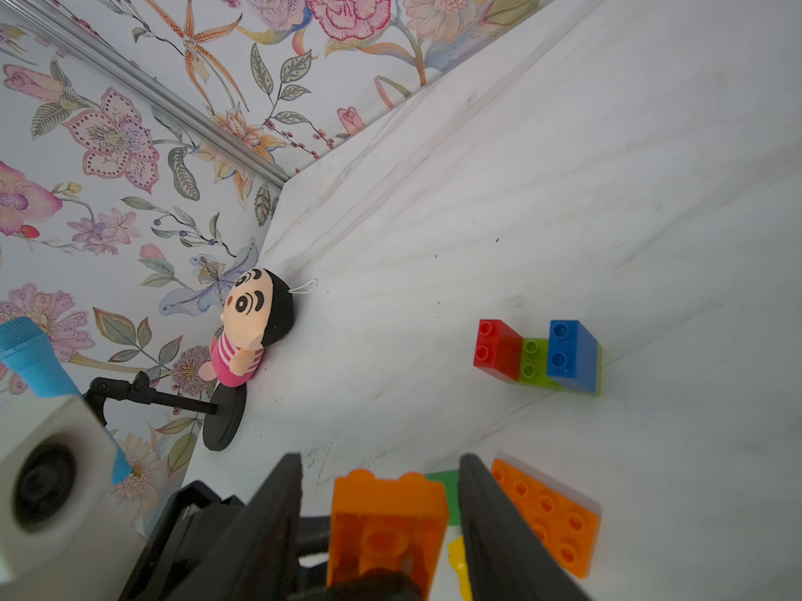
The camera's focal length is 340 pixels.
Which side of the flat orange brick located at x=547, y=512 is its far side from the gripper, left or right, as the camera sees it?
right

Scanning this photo from bottom to top, which do you reach first, the flat orange brick located at x=547, y=512 or the blue brick located at x=572, y=358?
the flat orange brick

If the gripper closed right now aiming at the flat orange brick located at x=547, y=512, on which side of the flat orange brick located at x=547, y=512, from the camera's view, would the gripper close, left or right?
left

To get the blue brick located at x=572, y=358 out of the picture by the shortest sideways route, do I slide it left or right?
right

